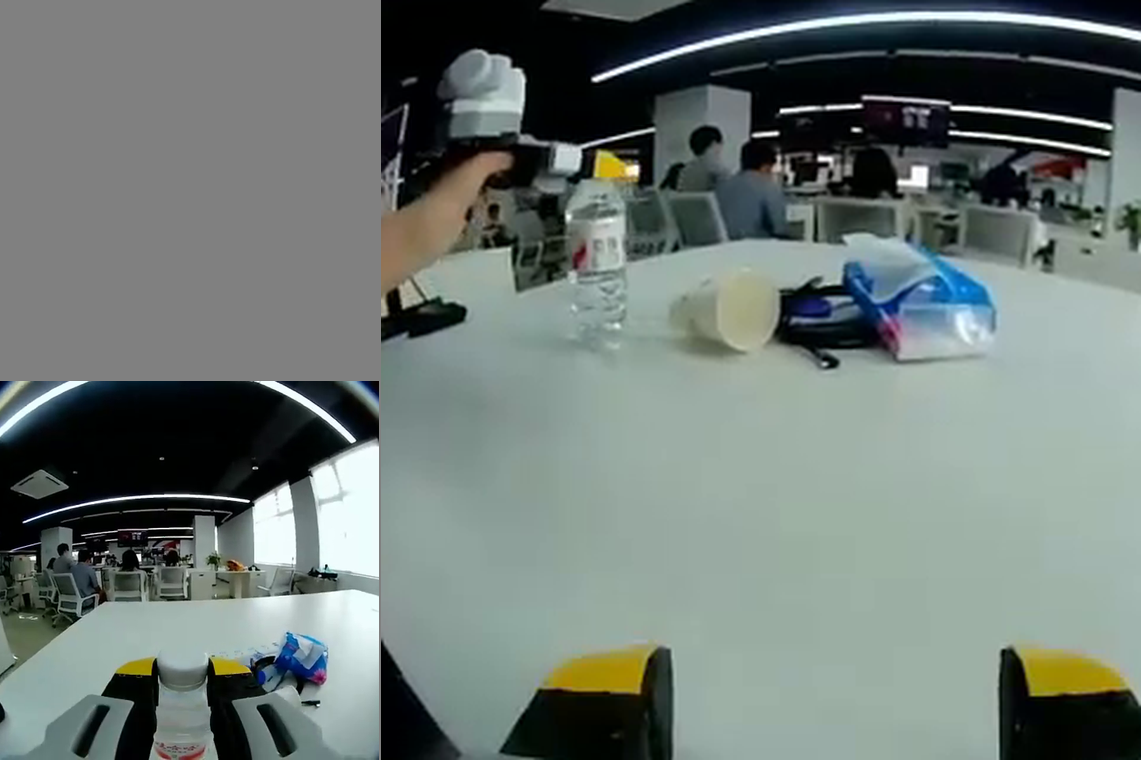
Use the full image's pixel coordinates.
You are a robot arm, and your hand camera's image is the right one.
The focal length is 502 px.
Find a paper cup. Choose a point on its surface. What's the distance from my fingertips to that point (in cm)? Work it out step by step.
Where the fingertips would meet: at (855, 639), depth ≈ 12.8 cm
Paper cup: at (731, 310), depth ≈ 41.3 cm
Forward = object depth - fingertip depth = 41.3 - 12.8 = 28.5 cm
Right of the fingertips ≈ -8.2 cm
Down from the fingertips ≈ -16.1 cm
Distance = √(forward² + right² + down²) = √(28.5² + (-8.2)² + (-16.1)²) = 33.7 cm
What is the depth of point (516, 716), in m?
0.126
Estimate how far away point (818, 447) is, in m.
0.295
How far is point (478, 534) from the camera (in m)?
0.207
